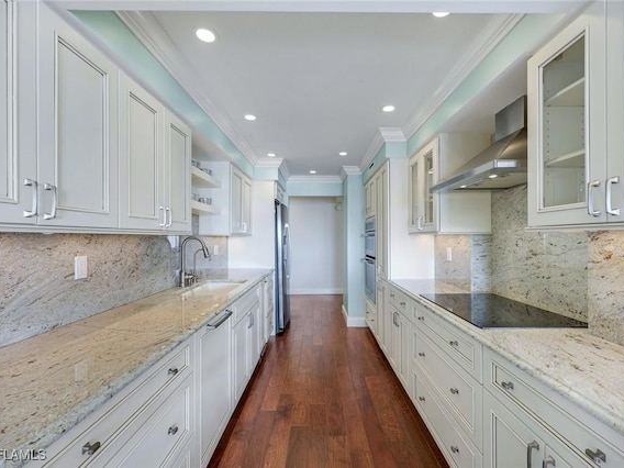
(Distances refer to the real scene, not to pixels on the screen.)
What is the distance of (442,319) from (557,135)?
1117mm

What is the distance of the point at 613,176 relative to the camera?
95 cm

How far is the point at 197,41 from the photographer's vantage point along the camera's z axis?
1742 millimetres

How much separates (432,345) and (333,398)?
1087 mm

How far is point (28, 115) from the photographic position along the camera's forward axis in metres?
0.99

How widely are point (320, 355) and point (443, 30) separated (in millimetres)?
3204

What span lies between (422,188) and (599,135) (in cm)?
175

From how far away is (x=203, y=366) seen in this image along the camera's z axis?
64.8 inches

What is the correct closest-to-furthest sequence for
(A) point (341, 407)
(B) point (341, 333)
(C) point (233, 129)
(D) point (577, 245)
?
(D) point (577, 245) → (A) point (341, 407) → (C) point (233, 129) → (B) point (341, 333)

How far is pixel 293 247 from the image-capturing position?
709 cm

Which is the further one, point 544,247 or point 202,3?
point 544,247

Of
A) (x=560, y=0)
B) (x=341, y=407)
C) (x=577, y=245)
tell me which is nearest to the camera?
(x=560, y=0)

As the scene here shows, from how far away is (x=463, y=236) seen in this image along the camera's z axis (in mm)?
2619

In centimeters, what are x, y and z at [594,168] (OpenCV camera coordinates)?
(104, -24, 102)

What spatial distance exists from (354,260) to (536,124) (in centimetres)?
350

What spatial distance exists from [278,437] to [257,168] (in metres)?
3.36

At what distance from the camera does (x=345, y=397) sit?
2504 mm

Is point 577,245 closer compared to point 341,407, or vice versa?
point 577,245

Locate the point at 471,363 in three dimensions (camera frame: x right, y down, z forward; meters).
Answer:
(0.80, 0.64, 1.41)

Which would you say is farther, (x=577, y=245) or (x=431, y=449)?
(x=431, y=449)

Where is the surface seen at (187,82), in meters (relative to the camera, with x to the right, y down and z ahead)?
(-0.88, -1.07, 2.07)

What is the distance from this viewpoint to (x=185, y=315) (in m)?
1.65

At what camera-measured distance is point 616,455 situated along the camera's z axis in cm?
72
